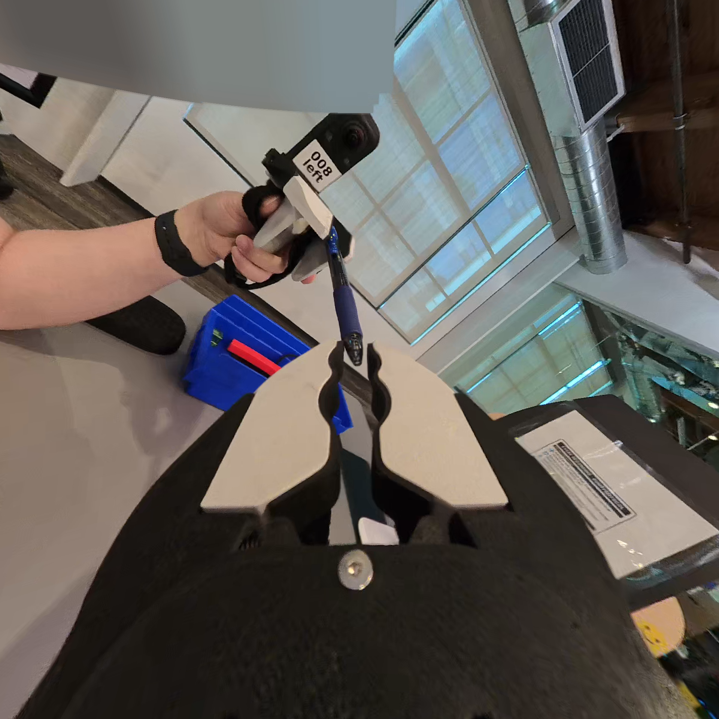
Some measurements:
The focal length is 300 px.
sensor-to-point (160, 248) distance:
0.3 m
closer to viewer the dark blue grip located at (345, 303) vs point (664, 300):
The dark blue grip located at (345, 303)
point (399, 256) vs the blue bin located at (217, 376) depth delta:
2.7 m
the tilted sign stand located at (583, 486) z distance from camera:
0.4 m
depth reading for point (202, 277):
2.4 m
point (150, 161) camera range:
2.2 m
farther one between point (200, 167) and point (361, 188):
Point (361, 188)
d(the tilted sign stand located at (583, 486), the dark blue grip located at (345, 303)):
0.5 m
